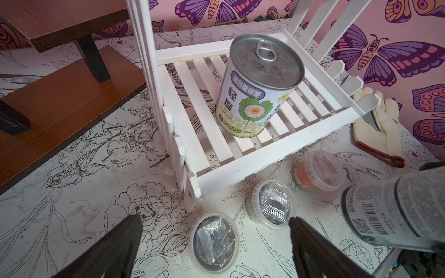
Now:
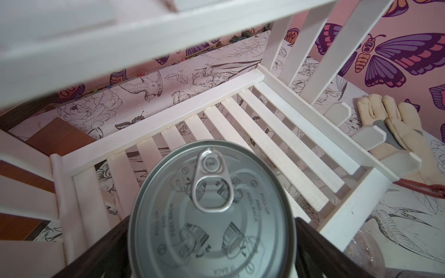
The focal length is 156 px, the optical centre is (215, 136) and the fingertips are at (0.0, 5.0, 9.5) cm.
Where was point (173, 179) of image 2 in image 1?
[246, 45]
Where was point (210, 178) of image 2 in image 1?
[264, 49]
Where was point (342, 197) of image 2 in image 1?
[326, 118]
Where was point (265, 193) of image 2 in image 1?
[291, 61]
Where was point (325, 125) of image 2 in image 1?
[325, 78]
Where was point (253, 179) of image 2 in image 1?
[285, 56]
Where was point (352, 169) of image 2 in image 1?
[336, 108]
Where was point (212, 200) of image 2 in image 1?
[266, 56]
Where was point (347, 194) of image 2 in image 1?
[329, 116]
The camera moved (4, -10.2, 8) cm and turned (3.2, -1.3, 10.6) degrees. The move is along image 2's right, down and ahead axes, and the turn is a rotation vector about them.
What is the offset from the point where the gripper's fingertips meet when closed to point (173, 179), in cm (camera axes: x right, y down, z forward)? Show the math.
Same point in image 1: (246, 45)
Lens distortion: small, but non-square pixels can throw off triangulation
Estimated depth ≈ 7.9 cm
Right of the camera = (x − centre x) × depth ÷ focal length = (173 − 215) × 7.9 ÷ 156 = -2.1 cm
Down from the camera = (y − centre y) × depth ÷ focal length = (179 − 136) × 7.9 ÷ 156 = 2.2 cm
From the fingertips = (right, down, depth) − fingertips = (-2.1, 2.2, 7.9) − (0.0, 5.0, 9.5) = (-2.1, -2.8, -1.6) cm
Between the fingers? no
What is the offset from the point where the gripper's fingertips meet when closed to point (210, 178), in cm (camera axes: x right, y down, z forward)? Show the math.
Same point in image 1: (264, 49)
Lens distortion: small, but non-square pixels can throw off triangulation
Estimated depth ≈ 8.0 cm
Right of the camera ≈ -0.3 cm
Down from the camera ≈ 2.0 cm
From the fingertips = (right, down, depth) − fingertips = (-0.3, 2.0, 8.0) − (0.0, 5.0, 9.5) = (-0.3, -3.0, -1.5) cm
Between the fingers? no
